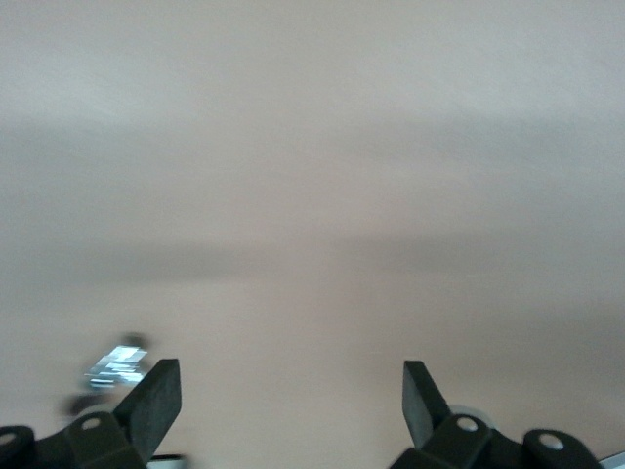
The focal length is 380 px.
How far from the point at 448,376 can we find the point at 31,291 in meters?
0.382

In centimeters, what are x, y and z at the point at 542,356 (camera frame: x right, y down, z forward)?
(22.1, 11.4, 36.5)

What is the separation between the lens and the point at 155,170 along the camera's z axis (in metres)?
0.290

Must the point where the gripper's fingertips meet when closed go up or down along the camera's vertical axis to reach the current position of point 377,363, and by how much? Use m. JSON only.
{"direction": "down", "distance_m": 0.056}

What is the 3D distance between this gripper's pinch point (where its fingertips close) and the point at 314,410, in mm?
230

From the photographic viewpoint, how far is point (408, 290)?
0.334 meters

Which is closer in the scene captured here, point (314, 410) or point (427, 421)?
point (427, 421)

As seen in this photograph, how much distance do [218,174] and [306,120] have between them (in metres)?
0.079

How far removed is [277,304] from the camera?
0.331m

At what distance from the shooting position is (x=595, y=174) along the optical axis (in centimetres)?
31.1

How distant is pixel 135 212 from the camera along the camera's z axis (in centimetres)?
29.9

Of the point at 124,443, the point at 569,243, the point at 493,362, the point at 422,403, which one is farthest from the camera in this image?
the point at 493,362

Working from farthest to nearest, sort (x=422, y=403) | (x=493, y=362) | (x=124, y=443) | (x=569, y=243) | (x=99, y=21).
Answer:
(x=493, y=362) → (x=569, y=243) → (x=99, y=21) → (x=422, y=403) → (x=124, y=443)

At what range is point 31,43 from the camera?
0.259 metres

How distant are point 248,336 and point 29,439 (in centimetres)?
23.9

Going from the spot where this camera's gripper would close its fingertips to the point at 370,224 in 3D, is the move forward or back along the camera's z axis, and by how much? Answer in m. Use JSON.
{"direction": "forward", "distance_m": 0.149}

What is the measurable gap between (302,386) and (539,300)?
234mm

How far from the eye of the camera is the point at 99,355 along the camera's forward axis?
0.336 m

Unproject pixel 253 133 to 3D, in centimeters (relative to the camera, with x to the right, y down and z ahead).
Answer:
(-4.7, -8.0, 28.6)

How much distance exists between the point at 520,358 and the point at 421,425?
29.7cm

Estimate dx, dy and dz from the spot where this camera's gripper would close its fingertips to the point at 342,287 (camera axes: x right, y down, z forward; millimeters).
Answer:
(34, -20, 165)

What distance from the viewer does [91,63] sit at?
265 millimetres

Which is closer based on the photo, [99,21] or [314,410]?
[99,21]

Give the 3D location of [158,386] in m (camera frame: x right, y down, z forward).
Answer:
(-0.055, 0.051, 0.131)

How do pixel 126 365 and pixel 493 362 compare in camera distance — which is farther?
pixel 493 362

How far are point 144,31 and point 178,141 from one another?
76mm

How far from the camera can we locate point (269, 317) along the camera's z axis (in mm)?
334
